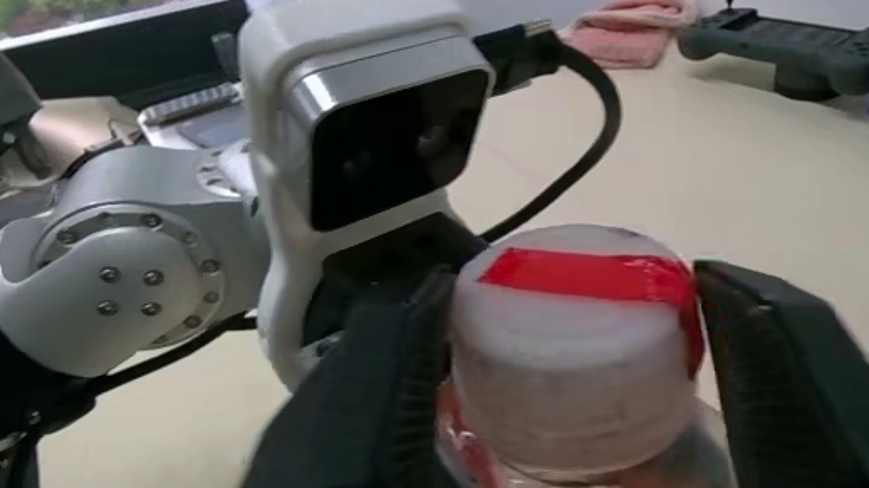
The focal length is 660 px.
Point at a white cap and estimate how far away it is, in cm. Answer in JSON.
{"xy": [571, 386], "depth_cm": 9.2}
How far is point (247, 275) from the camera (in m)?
0.22
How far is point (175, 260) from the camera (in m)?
0.21
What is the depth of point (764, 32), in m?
0.66
